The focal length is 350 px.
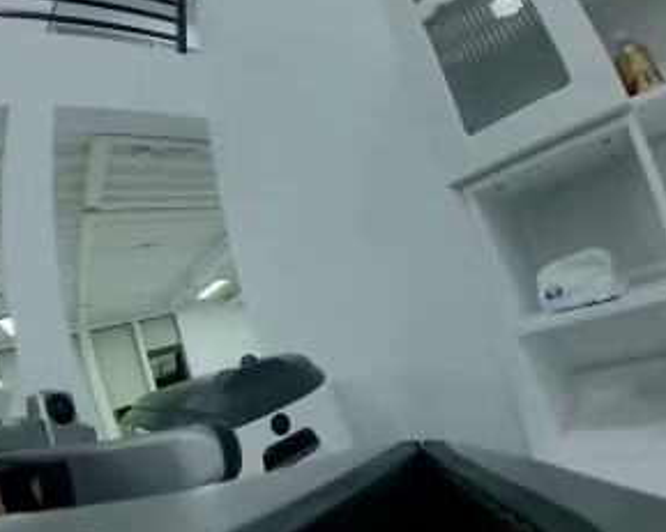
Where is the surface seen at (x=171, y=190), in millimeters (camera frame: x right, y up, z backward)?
(-1315, 605, -2816)

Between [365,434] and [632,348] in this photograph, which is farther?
[365,434]

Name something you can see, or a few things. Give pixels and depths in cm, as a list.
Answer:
- tissues (577,282): 42.5 cm

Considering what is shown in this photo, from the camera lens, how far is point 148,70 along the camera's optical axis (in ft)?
5.779

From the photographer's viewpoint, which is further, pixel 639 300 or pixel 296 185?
pixel 296 185

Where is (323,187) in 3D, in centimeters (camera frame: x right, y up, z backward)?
(-3.5, 26.3, -118.0)

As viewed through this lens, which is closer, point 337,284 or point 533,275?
point 533,275

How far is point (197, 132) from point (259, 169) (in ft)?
2.653

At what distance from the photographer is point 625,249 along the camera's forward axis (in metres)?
0.507

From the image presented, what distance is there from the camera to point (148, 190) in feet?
8.858

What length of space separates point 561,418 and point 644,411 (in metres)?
0.156

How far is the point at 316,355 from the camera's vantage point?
4.303 feet

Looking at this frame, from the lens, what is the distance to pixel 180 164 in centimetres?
251.0

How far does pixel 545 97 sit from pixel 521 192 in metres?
0.233

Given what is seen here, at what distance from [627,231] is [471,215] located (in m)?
0.327

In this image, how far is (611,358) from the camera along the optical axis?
54.2 cm

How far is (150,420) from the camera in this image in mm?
817

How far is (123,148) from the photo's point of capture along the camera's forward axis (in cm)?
211.3
